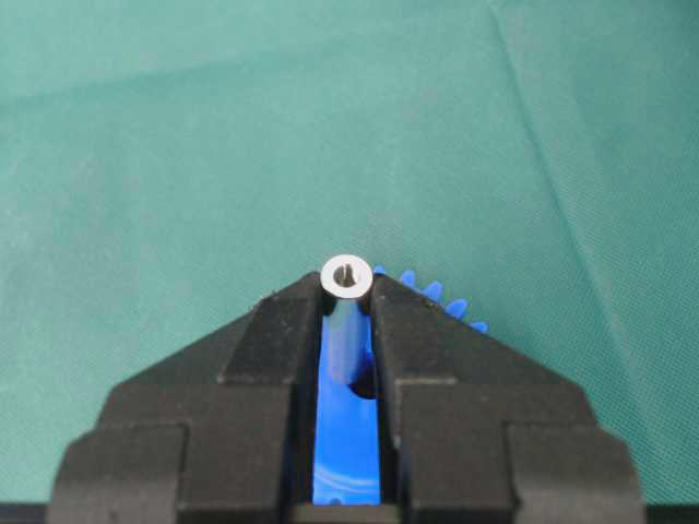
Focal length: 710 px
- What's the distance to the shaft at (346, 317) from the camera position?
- 5.9 inches
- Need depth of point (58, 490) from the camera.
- 3.1 inches
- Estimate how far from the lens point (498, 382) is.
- 3.8 inches
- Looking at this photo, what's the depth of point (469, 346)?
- 4.3 inches
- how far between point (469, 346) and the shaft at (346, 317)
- 1.7 inches
